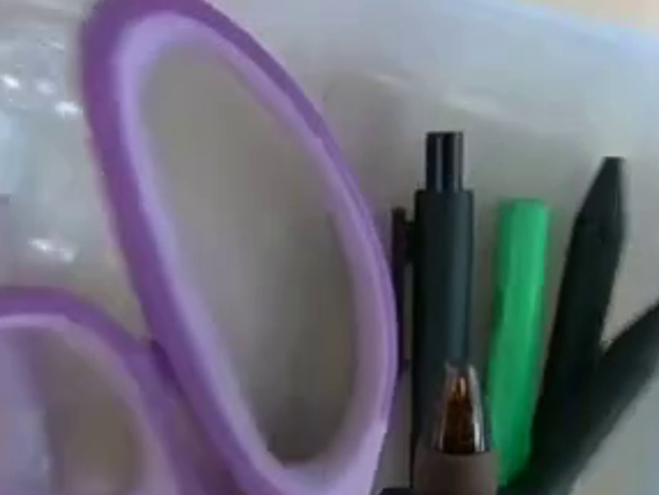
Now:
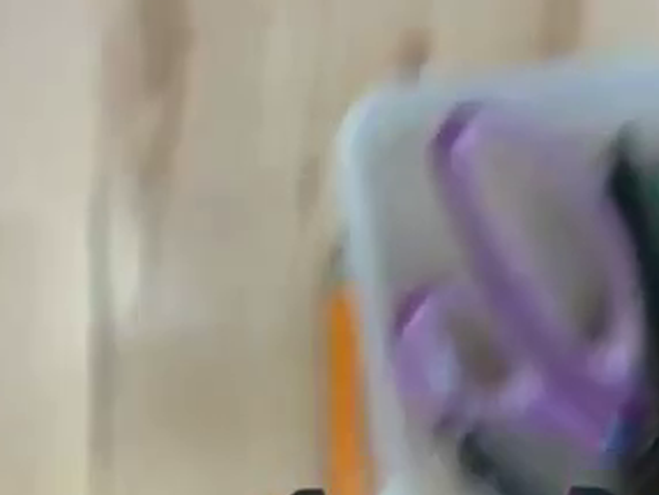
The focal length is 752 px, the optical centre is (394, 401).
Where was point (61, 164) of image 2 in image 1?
out of view
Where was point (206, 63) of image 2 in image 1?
out of view
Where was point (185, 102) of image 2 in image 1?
out of view
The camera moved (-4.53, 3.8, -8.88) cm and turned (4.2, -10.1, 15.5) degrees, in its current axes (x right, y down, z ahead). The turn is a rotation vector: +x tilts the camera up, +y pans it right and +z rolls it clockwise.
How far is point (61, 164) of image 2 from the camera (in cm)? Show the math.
Match in image 1: out of view, so can't triangulate
Depth: about 19.5 cm
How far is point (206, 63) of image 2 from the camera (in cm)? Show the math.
Match in image 1: out of view, so can't triangulate
Depth: about 19.8 cm
